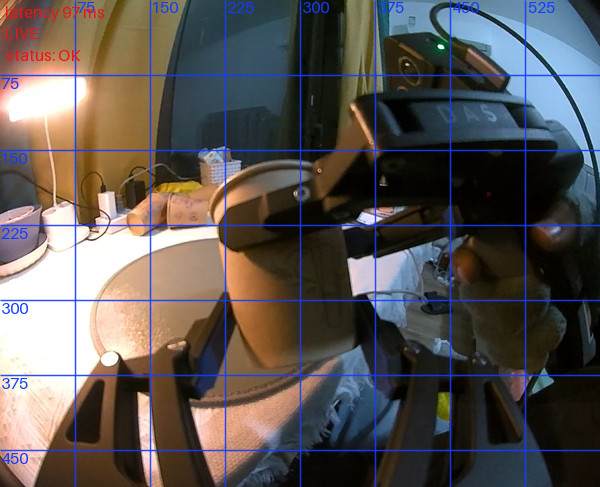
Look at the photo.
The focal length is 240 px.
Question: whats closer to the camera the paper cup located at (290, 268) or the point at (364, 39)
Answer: The paper cup located at (290, 268)

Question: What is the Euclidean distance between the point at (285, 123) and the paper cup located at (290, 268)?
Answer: Roughly 130.4 centimetres

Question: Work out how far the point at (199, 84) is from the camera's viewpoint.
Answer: Roughly 62.7 centimetres

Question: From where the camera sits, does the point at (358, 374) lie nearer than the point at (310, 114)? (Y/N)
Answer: Y

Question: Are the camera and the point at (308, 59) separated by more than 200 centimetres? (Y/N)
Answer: N

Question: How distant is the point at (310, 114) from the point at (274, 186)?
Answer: Roughly 120.8 centimetres

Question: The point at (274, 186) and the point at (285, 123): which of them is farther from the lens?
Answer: The point at (285, 123)

